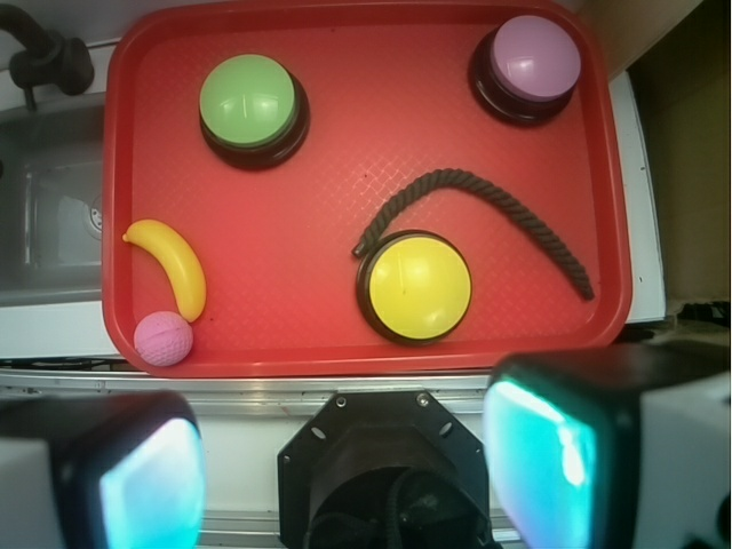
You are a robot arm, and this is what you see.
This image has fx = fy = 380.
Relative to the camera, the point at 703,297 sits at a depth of 10.9 in.
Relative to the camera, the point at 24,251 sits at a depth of 12.1 in.
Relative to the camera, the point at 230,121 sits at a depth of 10.7 in.
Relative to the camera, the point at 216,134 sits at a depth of 10.9 in.
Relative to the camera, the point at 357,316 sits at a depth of 11.8 in.
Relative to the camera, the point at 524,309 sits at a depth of 11.8 in.
